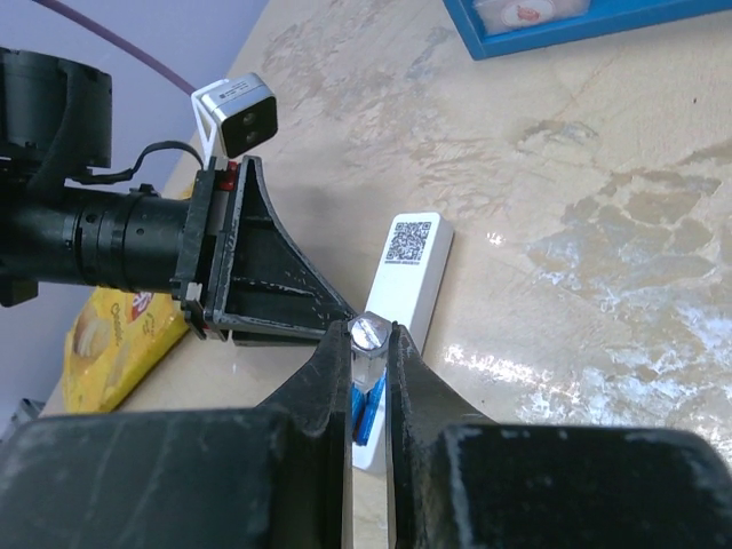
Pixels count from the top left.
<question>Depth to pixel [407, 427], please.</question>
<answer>It's 7.4 centimeters away.</answer>
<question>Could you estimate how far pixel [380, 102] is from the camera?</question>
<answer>38.0 centimeters or so.</answer>
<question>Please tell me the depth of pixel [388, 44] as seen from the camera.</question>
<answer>Around 41.1 centimeters.</answer>
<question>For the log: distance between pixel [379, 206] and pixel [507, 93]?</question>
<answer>approx 11.6 centimeters</answer>
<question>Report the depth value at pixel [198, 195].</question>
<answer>24.2 centimeters.</answer>
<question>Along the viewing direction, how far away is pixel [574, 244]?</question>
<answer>Roughly 23.3 centimeters.</answer>
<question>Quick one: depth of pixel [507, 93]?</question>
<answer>Estimated at 30.3 centimeters.</answer>
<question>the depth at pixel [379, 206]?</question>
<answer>About 32.8 centimeters.</answer>
